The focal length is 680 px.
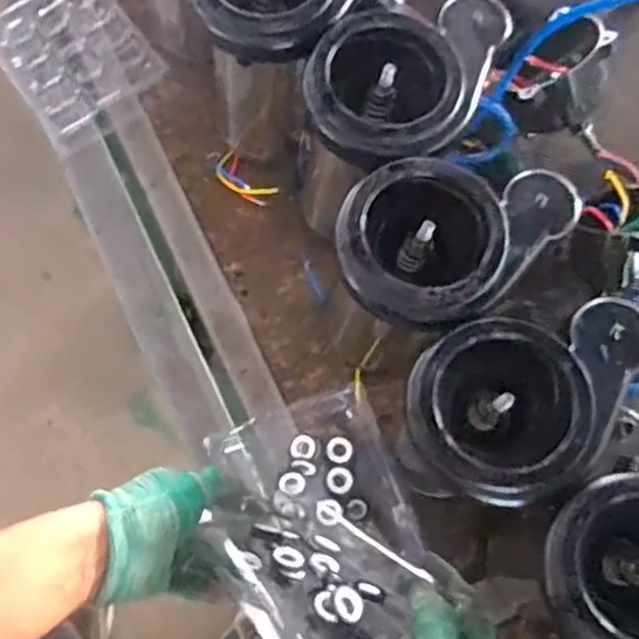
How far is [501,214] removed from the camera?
0.489 meters

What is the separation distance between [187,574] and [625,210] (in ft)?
1.507

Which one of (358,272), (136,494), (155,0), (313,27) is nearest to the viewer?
(136,494)

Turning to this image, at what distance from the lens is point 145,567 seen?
425mm

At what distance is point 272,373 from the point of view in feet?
2.025

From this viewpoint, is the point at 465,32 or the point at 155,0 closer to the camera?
the point at 465,32

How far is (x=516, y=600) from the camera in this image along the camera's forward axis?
1.837ft

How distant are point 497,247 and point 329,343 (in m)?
0.216

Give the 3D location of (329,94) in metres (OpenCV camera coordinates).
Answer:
(0.004, -0.157, 0.507)

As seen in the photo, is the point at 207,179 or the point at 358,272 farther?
the point at 207,179

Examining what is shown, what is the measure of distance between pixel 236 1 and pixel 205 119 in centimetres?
25.2

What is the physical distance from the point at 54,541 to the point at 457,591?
0.265m

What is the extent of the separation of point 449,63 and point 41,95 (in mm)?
410

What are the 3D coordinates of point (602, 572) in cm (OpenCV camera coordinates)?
(17.9, 16.3, 44.2)

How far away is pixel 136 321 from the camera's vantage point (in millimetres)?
643

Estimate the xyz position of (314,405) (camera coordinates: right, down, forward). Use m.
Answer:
(-0.006, 0.078, 0.605)

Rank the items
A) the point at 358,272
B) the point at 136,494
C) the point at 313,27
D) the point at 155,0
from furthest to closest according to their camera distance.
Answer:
the point at 155,0 → the point at 313,27 → the point at 358,272 → the point at 136,494

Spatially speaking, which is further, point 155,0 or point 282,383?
point 155,0

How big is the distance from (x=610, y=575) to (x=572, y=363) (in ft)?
0.449

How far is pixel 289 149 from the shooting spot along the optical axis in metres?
0.683

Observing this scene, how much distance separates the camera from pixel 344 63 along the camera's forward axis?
56.7 cm

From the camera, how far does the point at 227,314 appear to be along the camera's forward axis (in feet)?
2.081

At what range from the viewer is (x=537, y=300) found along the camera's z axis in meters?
0.673
